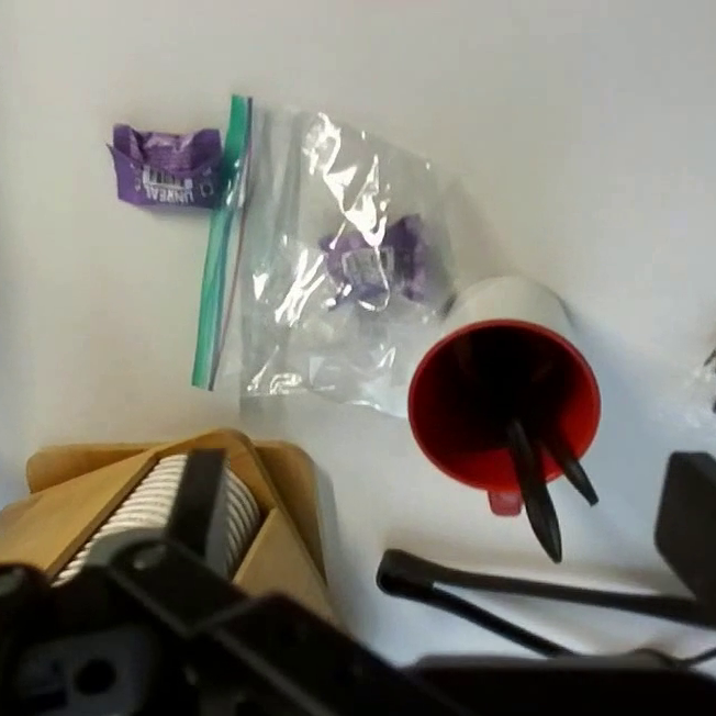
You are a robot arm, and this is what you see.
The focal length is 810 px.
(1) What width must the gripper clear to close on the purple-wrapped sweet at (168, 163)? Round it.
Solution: Approximately 4 centimeters.
